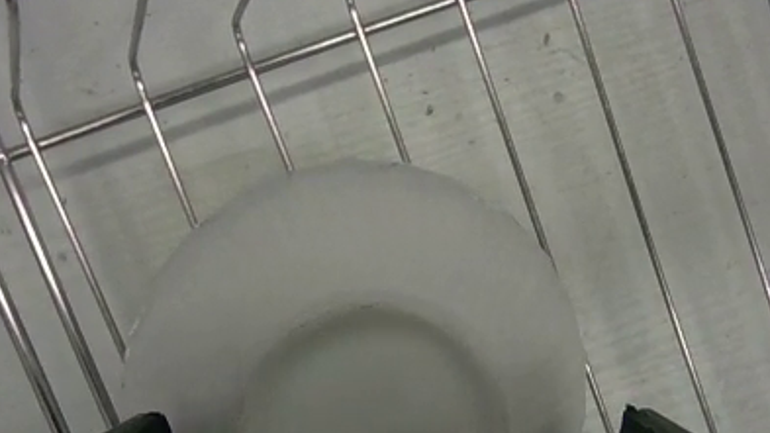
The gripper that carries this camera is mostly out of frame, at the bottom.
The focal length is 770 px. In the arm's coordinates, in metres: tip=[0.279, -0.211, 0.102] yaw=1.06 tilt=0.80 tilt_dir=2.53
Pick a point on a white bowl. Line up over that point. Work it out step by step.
White bowl: at (359, 351)
Going straight down, the gripper lands at: (404, 419)
Offset right in the picture ≈ -0.009 m
Offset up in the picture ≈ 0.013 m
Picture right, in the arm's axes = (cos(yaw), sin(yaw)) = (cos(1.06), sin(1.06)) = (0.489, 0.872)
Picture up, in the arm's axes = (-sin(yaw), cos(yaw)) = (-0.872, 0.489)
Move = offset right × picture right + offset up × picture up = -0.009 × (0.489, 0.872) + 0.013 × (-0.872, 0.489) = (-0.016, -0.001) m
Goal = tip + move = (0.279, -0.211) + (-0.016, -0.001) = (0.263, -0.212) m
Distance to move = √((-0.016)² + (-0.001)²) = 0.016 m
Lined up before the move (within 0.02 m)? 0.016 < 0.02, so yes
